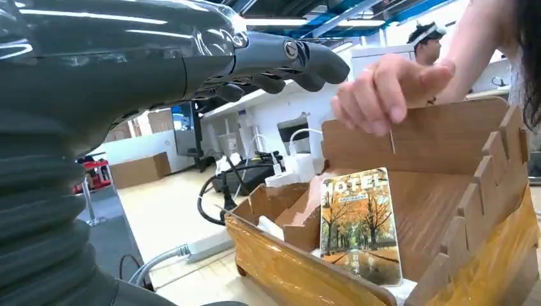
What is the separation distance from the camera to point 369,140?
265 millimetres

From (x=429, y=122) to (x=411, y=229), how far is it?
8.8 cm

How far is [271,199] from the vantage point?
0.977 ft

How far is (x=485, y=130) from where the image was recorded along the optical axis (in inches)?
7.55

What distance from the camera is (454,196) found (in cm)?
19.9

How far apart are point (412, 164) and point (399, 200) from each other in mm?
38

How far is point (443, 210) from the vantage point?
0.195 meters

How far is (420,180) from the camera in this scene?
230 mm

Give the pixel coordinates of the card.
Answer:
[361,224]

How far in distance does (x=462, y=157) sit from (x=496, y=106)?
43 mm

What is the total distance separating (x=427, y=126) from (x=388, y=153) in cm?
4.4

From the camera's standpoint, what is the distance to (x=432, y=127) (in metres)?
0.218

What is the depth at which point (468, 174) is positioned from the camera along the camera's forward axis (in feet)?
0.681

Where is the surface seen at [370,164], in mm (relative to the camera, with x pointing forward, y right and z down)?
(272, 95, 10)

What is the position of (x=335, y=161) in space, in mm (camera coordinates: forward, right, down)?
(305, 67, 7)
